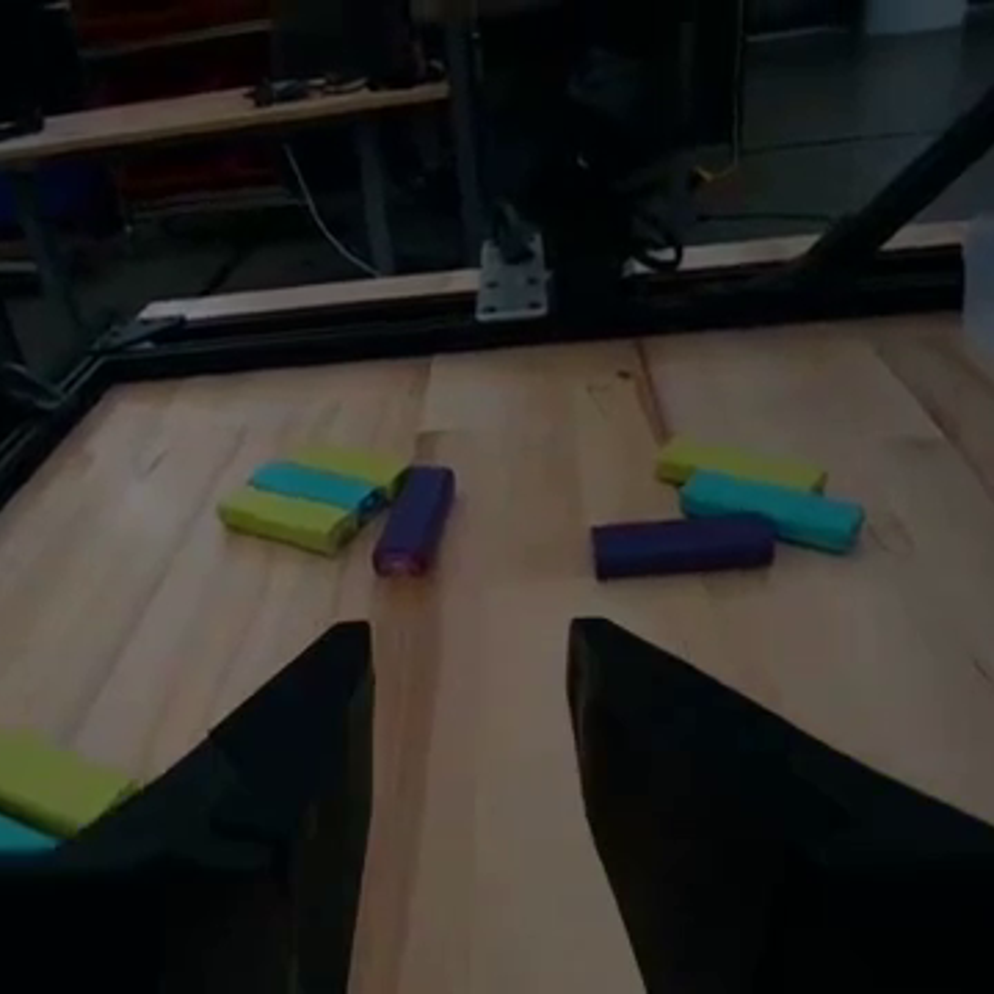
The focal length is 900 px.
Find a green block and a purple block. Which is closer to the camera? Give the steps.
Green block: at (28, 777), depth ≈ 32.3 cm
Purple block: at (407, 542), depth ≈ 41.9 cm
Comparison: 32.3 < 41.9
Closer to the camera: green block
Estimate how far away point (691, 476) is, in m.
0.430
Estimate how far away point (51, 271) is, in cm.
322.1
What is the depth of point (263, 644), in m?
0.391
